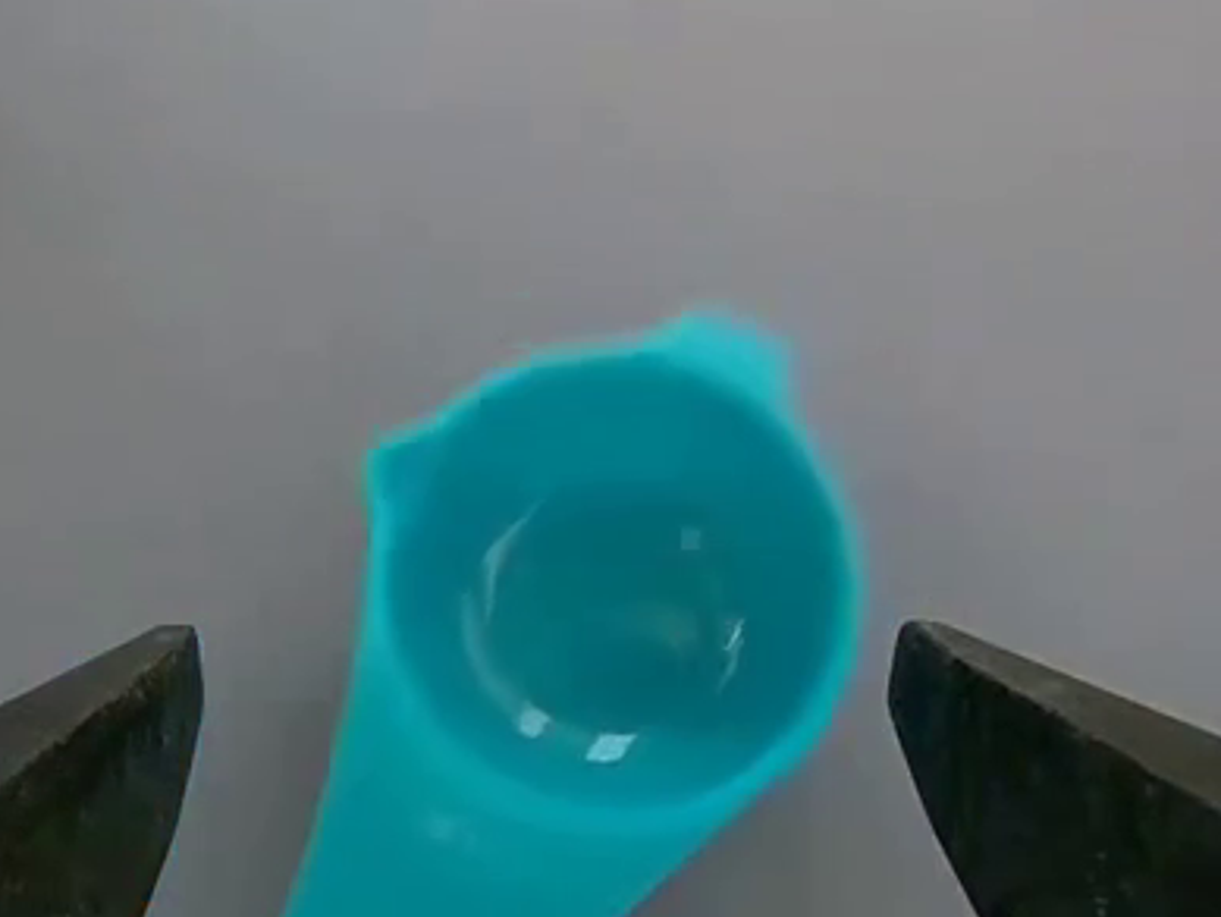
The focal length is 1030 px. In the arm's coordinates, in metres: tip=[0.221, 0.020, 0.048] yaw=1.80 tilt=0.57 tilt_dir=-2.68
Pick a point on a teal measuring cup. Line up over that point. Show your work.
Teal measuring cup: pixel (623, 588)
Where the gripper would land: (596, 702)
Offset right in the picture ≈ 0.004 m
Offset up in the picture ≈ 0.018 m
Picture right, in the arm's axes = (cos(yaw), sin(yaw)) = (cos(1.80), sin(1.80)) = (-0.227, 0.974)
Picture up, in the arm's axes = (-sin(yaw), cos(yaw)) = (-0.974, -0.227)
Move = offset right × picture right + offset up × picture up = 0.004 × (-0.227, 0.974) + 0.018 × (-0.974, -0.227) = (-0.018, 0.000) m
Goal = tip + move = (0.221, 0.020) + (-0.018, 0.000) = (0.203, 0.020) m
Length of the move = √((-0.018)² + 0.000²) = 0.018 m
Lined up before moving (within 0.02 m)? 0.018 < 0.02, so yes
